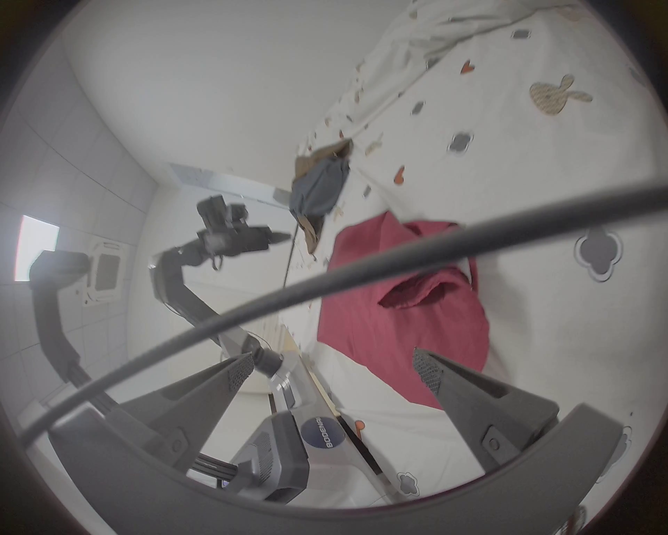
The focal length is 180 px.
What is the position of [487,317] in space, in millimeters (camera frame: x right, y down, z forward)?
(156, 49, 144)

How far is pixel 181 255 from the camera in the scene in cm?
35.4

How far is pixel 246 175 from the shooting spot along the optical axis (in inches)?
78.87

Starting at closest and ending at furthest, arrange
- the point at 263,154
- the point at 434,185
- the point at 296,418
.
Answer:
the point at 434,185, the point at 296,418, the point at 263,154

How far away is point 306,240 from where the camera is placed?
83.0 cm

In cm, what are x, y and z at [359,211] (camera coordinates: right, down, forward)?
(7.0, -15.1, 46.7)

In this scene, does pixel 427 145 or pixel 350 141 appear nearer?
pixel 427 145

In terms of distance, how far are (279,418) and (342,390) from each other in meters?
0.144

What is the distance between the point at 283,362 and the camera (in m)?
0.543

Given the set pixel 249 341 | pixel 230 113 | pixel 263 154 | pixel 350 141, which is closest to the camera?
pixel 249 341

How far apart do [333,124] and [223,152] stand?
1516 millimetres

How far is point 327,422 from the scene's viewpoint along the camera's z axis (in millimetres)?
279

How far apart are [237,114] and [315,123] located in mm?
657

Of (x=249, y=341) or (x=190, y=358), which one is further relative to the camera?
(x=190, y=358)

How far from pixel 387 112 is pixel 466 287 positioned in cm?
55.6

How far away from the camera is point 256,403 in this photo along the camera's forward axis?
2357mm

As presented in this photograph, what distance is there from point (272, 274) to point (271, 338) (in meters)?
1.044

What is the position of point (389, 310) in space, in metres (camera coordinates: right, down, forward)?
(0.071, 0.053, 0.217)

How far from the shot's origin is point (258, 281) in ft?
9.432

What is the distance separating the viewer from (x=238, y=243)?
0.283 meters

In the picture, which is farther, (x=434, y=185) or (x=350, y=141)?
(x=350, y=141)

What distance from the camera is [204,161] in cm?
174.8

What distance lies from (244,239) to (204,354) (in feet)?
9.541
